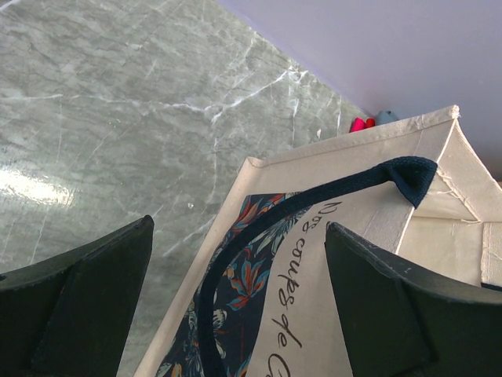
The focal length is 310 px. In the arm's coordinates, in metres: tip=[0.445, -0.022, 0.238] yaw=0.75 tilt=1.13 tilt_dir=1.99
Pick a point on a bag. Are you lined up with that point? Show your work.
Bag: pixel (269, 322)
Where the gripper would land if lowered vertically: (127, 230)
Error right in the picture ~ 0.065 m
Error up in the picture ~ -0.066 m
Picture right, in the arm's axes = (cos(yaw), sin(yaw)) = (cos(0.75), sin(0.75)) = (0.732, 0.682)
Picture up, in the arm's axes = (-sin(yaw), cos(yaw)) = (-0.682, 0.732)
Move = error right * picture right + error up * picture up = 0.065 * (0.732, 0.682) + (-0.066) * (-0.682, 0.732) = (0.093, -0.004) m
Target = tip + move = (0.445, -0.022) + (0.093, -0.004) = (0.538, -0.026) m
Length of the move = sqrt(0.093**2 + (-0.004)**2) = 0.093 m
Lined up (within 0.02 m)? 0.093 >= 0.02, so no
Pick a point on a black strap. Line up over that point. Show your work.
Black strap: pixel (412, 173)
Where the gripper would land if lowered vertically: (127, 230)
Error right in the picture ~ 0.100 m
Error up in the picture ~ 0.034 m
Picture right, in the arm's axes = (cos(yaw), sin(yaw)) = (cos(0.75), sin(0.75)) = (0.732, 0.682)
Picture up, in the arm's axes = (-sin(yaw), cos(yaw)) = (-0.682, 0.732)
Move = error right * picture right + error up * picture up = 0.100 * (0.732, 0.682) + 0.034 * (-0.682, 0.732) = (0.050, 0.093) m
Target = tip + move = (0.445, -0.022) + (0.050, 0.093) = (0.495, 0.071) m
Length of the move = sqrt(0.050**2 + 0.093**2) = 0.106 m
Lined up before moving (within 0.02 m)? 0.106 >= 0.02, so no
